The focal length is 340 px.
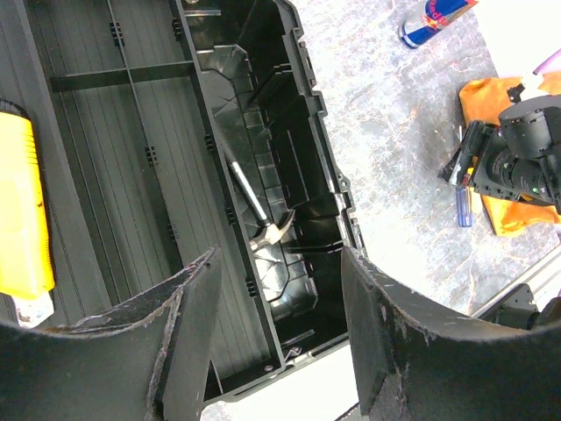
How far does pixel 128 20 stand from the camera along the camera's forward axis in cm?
30.3

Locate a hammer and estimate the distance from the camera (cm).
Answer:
(264,220), 45.4 cm

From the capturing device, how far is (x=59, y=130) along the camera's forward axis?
21.0 centimetres

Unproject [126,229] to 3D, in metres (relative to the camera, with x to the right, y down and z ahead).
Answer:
(-0.132, 0.015, 0.283)

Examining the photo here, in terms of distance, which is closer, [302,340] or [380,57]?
[302,340]

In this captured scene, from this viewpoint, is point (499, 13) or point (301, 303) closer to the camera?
point (301, 303)

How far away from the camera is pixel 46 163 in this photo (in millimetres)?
223

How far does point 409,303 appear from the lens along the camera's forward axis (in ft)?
0.285

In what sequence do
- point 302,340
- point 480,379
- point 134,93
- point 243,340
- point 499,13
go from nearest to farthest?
point 480,379 → point 134,93 → point 243,340 → point 302,340 → point 499,13

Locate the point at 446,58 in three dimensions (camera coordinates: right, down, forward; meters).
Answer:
(0.311, -0.296, 0.658)

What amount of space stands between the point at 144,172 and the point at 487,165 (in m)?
0.460

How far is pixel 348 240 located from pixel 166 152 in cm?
21.8

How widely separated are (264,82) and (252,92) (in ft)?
0.225

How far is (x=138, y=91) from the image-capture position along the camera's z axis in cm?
30.1

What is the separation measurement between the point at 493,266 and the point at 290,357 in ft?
1.594

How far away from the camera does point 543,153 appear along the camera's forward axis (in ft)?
1.261

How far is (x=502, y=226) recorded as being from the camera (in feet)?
2.128

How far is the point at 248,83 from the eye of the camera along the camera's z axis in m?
0.484
